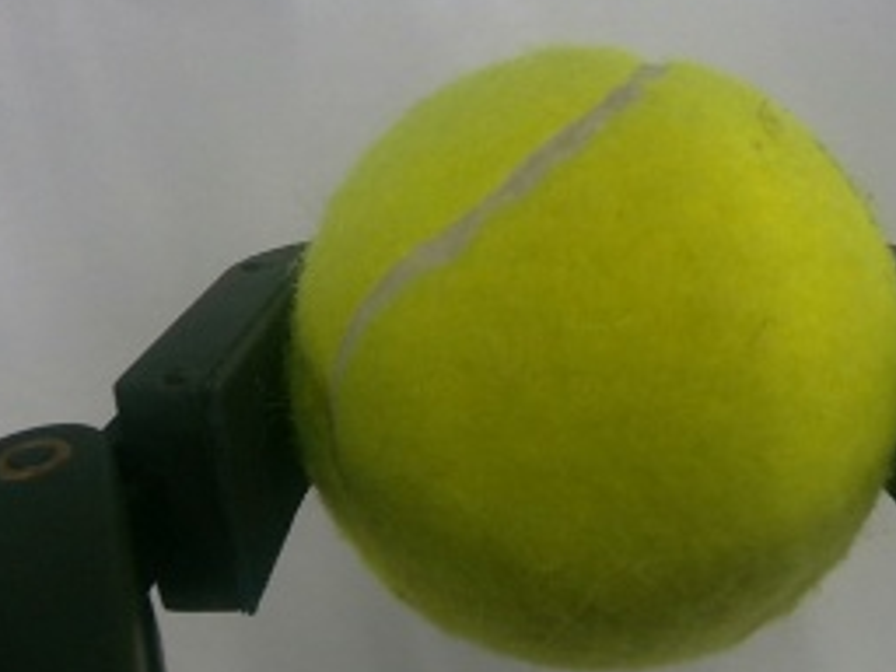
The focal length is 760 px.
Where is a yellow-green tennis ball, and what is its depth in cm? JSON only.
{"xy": [603, 362], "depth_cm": 6.7}
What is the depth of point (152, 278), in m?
0.181
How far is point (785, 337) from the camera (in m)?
0.069
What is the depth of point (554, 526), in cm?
6.8
